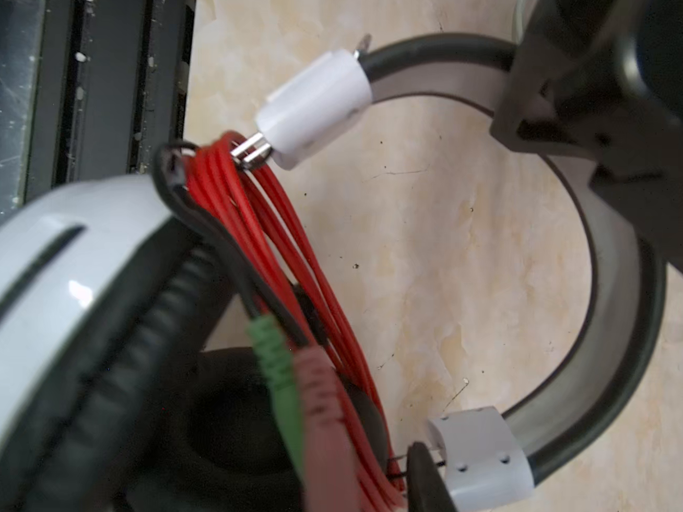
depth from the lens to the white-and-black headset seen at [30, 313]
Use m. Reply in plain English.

The white-and-black headset seen at [30, 313] lies at roughly 0.082 m from the camera.

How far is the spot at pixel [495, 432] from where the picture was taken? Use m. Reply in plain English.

The spot at pixel [495, 432] sits 0.137 m from the camera.

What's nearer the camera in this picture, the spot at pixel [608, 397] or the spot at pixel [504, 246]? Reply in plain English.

Between the spot at pixel [608, 397] and the spot at pixel [504, 246], the one more in the foreground is the spot at pixel [608, 397].

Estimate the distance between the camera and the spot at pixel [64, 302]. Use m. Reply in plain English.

The camera sees the spot at pixel [64, 302] at a depth of 0.083 m.

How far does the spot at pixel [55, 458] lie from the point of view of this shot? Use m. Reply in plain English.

Relative to the camera, the spot at pixel [55, 458] sits at a depth of 0.081 m.

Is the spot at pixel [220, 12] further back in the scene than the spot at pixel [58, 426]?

Yes

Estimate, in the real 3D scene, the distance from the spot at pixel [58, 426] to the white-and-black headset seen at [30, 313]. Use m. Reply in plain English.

The 3D distance between the spot at pixel [58, 426] and the white-and-black headset seen at [30, 313] comes to 0.023 m.

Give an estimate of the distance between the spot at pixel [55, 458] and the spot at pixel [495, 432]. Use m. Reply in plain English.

Taking depth into account, the spot at pixel [55, 458] and the spot at pixel [495, 432] are 0.138 m apart.

